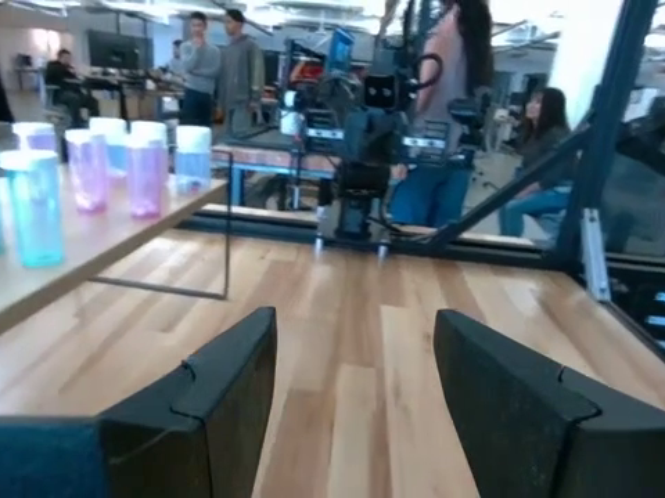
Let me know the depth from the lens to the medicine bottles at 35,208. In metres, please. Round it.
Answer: Maybe 0.24 metres.
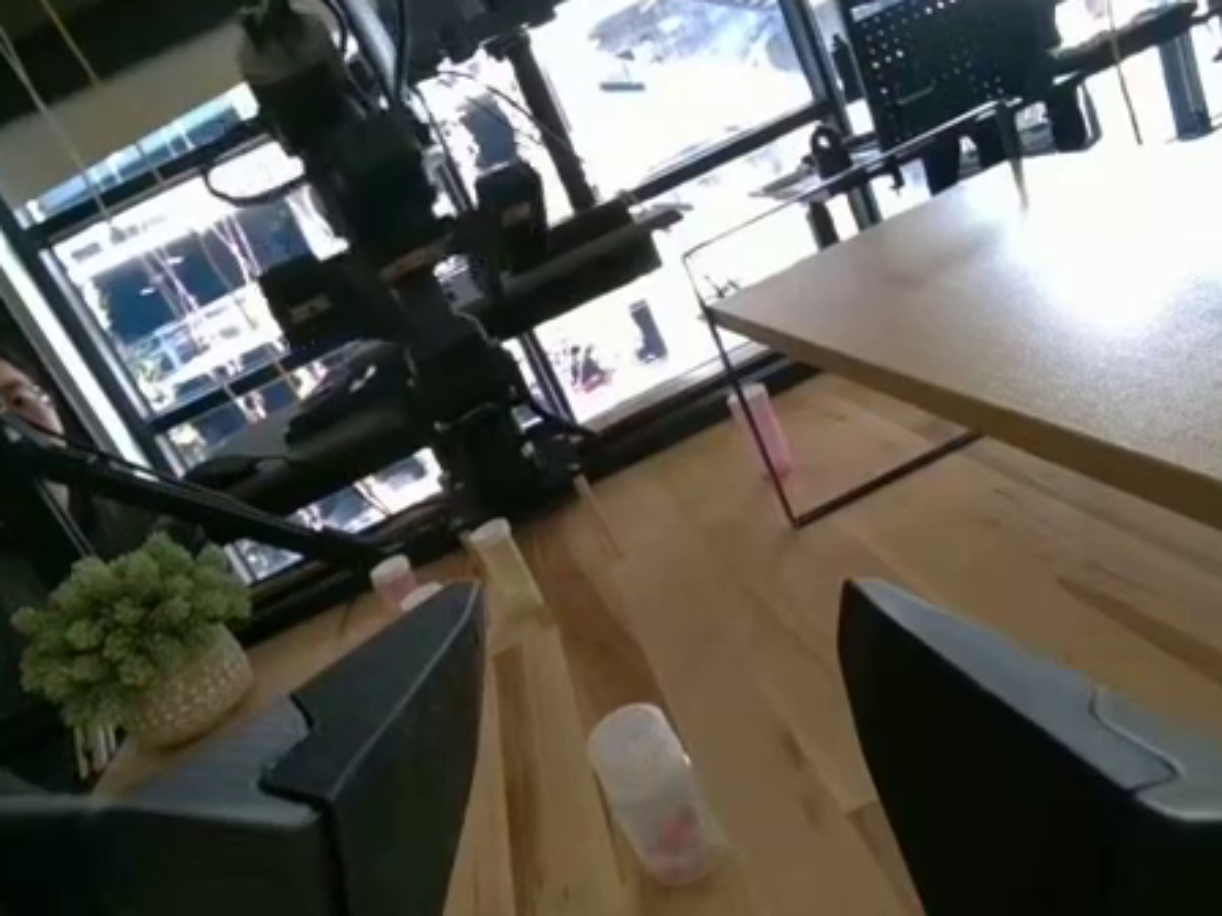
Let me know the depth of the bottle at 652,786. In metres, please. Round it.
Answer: Maybe 0.31 metres.
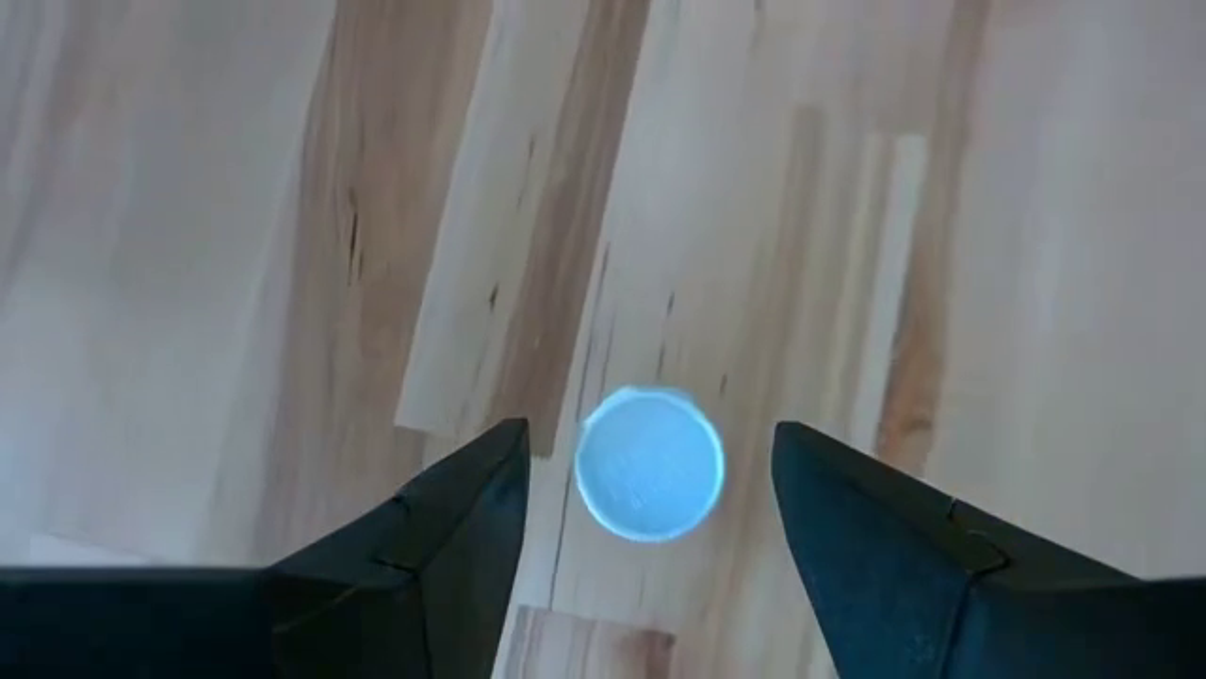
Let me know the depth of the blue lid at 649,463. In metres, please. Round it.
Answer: Maybe 0.11 metres.
